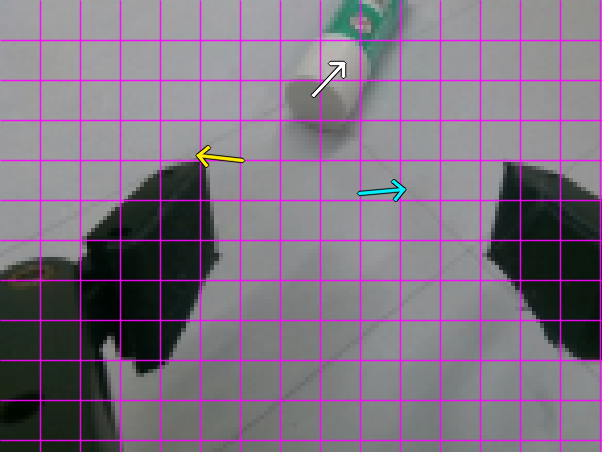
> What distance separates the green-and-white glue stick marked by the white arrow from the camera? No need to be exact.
15 centimeters
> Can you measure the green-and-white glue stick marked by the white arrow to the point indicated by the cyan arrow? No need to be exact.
5 centimeters
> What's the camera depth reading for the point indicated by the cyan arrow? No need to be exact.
15 centimeters
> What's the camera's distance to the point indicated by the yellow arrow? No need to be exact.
16 centimeters
